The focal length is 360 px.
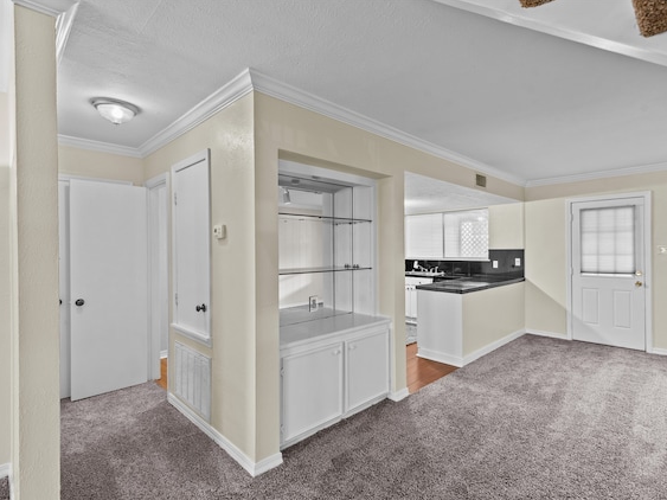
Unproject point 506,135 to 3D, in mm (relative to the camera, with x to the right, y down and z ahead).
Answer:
(1619, -1067, 3303)

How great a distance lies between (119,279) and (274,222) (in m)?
2.18

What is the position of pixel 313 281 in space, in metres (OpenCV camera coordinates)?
(-0.17, 0.28, 3.19)

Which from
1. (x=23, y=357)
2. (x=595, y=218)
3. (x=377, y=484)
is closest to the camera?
(x=23, y=357)

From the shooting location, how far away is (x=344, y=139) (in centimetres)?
277

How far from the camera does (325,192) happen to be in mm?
3307

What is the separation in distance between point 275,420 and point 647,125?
3804 millimetres

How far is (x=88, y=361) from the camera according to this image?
343 cm

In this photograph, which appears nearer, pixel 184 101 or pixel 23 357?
pixel 23 357

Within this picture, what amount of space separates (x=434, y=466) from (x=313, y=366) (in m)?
1.01

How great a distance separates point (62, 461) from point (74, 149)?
262cm

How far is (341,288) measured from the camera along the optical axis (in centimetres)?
344

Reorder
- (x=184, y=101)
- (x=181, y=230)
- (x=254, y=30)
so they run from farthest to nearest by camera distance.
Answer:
(x=181, y=230)
(x=184, y=101)
(x=254, y=30)

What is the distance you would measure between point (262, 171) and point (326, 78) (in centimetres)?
70

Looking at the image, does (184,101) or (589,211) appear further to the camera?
(589,211)

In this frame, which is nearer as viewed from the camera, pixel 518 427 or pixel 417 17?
pixel 417 17

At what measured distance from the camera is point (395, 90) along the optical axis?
2397mm

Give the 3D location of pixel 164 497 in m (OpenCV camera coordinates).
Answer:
(-0.95, 1.39, 2.05)

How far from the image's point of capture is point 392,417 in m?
2.89

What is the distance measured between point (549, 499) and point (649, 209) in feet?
14.0

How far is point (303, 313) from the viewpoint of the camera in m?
3.13

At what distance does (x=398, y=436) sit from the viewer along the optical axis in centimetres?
260

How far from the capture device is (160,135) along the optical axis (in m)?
3.28
